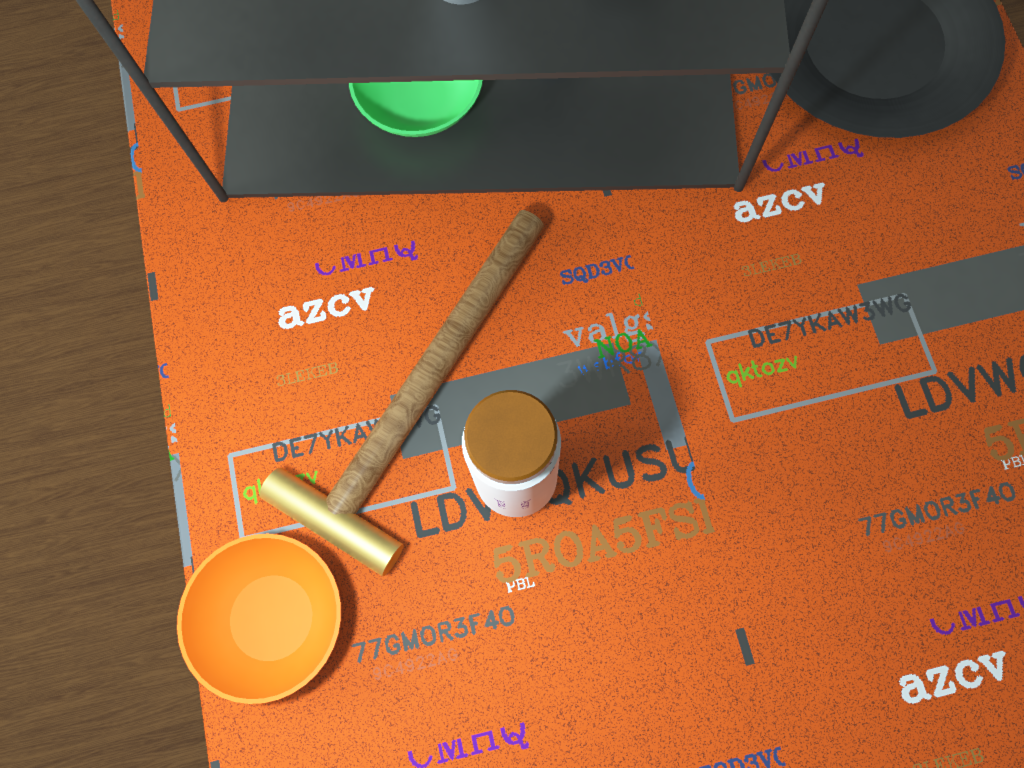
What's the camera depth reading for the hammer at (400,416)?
Roughly 65.6 centimeters.

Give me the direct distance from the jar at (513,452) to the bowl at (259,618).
Roughly 25.2 centimeters in a straight line.

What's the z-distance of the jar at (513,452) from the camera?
I'd estimate 52.5 centimeters.

